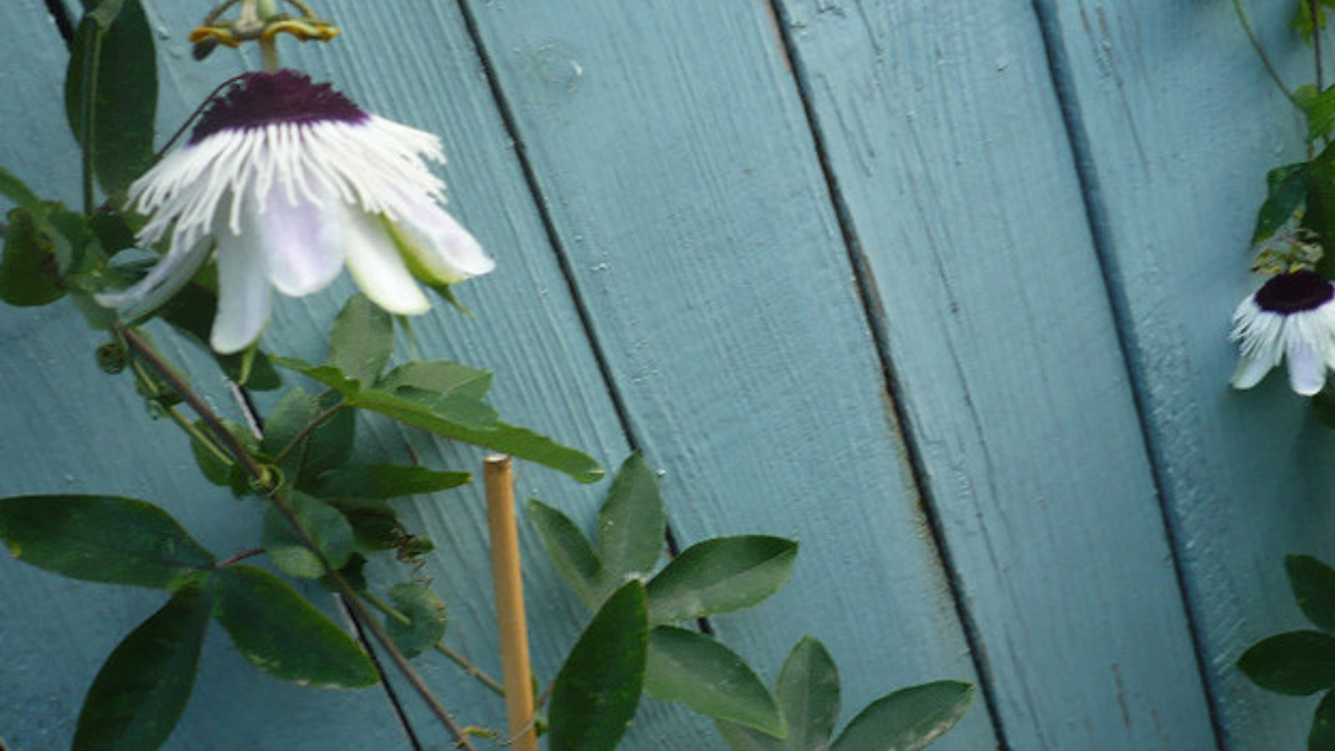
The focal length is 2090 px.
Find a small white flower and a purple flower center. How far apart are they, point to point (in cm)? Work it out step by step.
Small white flower: pixel (296, 208), depth ≈ 44.5 cm
Purple flower center: pixel (272, 103), depth ≈ 45.5 cm
Offset in the image plane ≈ 2.4 cm
Depth offset = 45.5 - 44.5 = 1.0 cm
Distance = √(offset in the image plane² + depth offset²) = √(2.4² + 1.0²) = 2.6 cm
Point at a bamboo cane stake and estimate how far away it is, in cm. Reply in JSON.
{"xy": [514, 621], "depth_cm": 57.7}
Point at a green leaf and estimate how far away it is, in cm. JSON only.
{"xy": [452, 418], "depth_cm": 49.9}
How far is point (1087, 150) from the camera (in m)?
0.690
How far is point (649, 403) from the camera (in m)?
0.634
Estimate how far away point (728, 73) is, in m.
0.633
